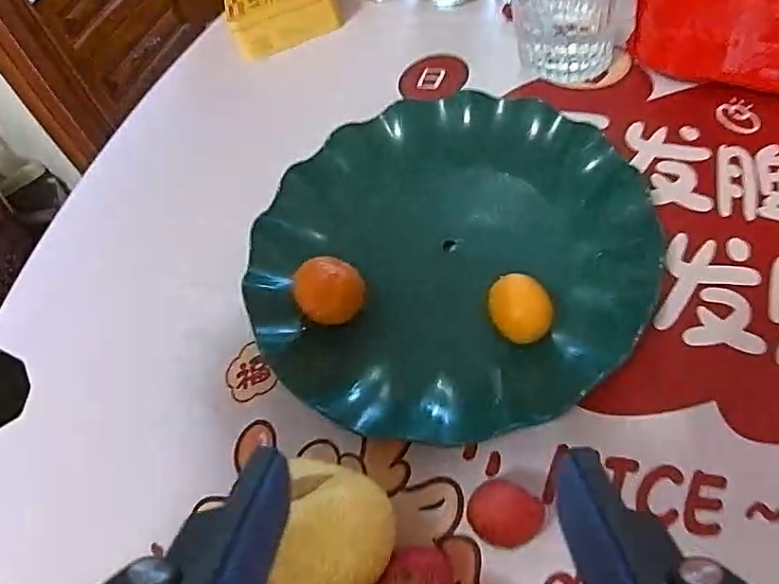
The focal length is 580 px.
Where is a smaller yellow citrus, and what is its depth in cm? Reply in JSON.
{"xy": [519, 307], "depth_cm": 28.7}
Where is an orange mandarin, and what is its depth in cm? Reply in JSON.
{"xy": [328, 291], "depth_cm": 30.6}
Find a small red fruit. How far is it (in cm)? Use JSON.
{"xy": [506, 512], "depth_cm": 24.0}
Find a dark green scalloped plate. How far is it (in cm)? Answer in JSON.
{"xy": [468, 156], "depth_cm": 37.1}
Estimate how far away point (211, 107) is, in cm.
48.1
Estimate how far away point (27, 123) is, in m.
1.098
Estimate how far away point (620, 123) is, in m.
0.382
